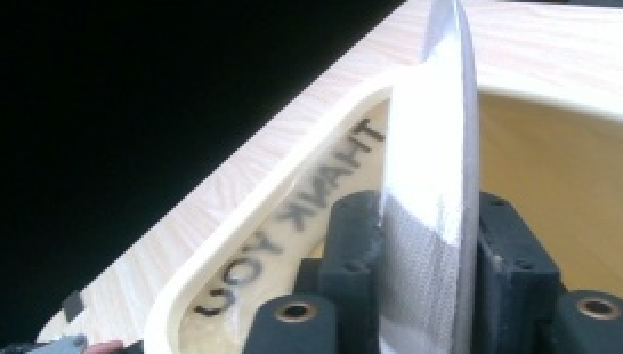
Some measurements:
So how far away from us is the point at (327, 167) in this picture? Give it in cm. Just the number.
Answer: 22.6
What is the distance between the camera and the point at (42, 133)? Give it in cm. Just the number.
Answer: 100.4
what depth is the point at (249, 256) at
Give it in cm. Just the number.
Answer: 21.7
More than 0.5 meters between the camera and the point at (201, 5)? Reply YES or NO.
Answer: YES
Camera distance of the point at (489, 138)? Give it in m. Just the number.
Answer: 0.205
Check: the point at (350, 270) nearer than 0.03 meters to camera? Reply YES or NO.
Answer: NO
